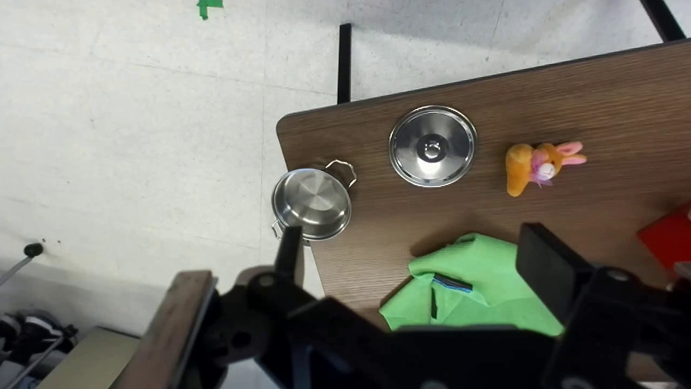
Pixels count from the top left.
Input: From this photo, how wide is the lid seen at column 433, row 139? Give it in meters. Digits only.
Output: 0.098
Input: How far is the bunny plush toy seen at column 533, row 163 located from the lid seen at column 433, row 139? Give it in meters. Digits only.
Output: 0.107
